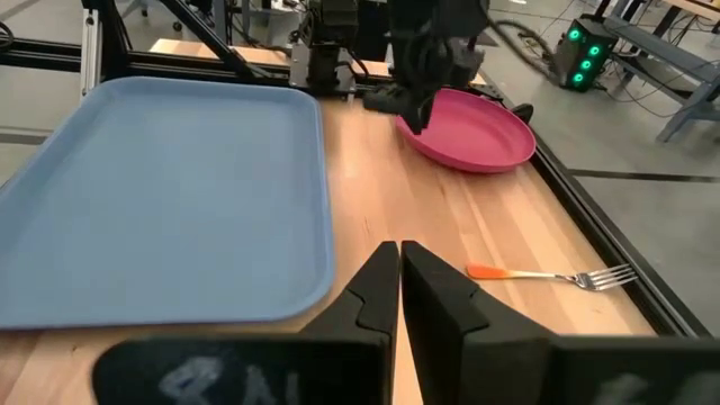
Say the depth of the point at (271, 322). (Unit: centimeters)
33.0

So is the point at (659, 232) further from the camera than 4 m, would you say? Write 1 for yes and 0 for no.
0

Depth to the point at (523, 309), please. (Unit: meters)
0.405

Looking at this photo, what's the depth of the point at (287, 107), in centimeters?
64.3

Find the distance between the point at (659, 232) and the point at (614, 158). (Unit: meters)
0.676

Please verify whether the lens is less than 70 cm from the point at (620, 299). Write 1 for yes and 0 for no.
1

